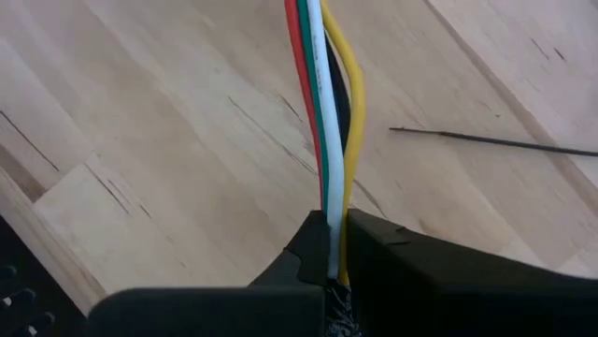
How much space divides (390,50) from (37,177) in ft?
0.625

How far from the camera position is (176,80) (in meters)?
0.153

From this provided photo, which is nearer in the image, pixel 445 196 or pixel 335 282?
pixel 335 282

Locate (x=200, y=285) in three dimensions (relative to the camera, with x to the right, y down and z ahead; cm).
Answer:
(-5.0, 5.7, 15.1)

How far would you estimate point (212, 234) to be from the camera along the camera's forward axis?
0.151 meters

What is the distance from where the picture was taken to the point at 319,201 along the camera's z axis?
0.150m

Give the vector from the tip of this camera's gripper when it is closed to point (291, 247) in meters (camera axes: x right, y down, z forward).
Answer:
(-0.013, 0.001, -0.034)

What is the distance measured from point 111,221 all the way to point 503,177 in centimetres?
19.7

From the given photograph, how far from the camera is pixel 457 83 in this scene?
0.150m

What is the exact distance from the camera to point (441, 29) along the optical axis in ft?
0.492

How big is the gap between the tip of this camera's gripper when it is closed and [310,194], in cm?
4.2

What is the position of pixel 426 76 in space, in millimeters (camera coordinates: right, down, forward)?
(63, -47, 150)

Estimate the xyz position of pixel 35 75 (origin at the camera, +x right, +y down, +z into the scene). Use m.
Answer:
(-0.137, -0.049, 0.154)

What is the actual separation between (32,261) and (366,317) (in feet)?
0.559

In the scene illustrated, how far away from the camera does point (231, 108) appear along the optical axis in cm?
15.2

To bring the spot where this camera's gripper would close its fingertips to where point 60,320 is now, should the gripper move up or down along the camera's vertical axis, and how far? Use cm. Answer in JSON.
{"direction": "down", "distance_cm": 5.3}

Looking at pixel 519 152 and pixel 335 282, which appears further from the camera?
pixel 519 152

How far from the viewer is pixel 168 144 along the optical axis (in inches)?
6.00

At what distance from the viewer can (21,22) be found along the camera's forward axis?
0.507ft

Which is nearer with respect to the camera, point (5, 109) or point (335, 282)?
point (335, 282)

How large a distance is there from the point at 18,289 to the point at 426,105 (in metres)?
0.211

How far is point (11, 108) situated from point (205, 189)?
0.109 meters

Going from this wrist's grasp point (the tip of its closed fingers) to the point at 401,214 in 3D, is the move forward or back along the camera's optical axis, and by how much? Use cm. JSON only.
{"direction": "forward", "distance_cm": 4.0}

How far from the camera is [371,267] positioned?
6.7cm

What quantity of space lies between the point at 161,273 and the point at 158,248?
0.013m
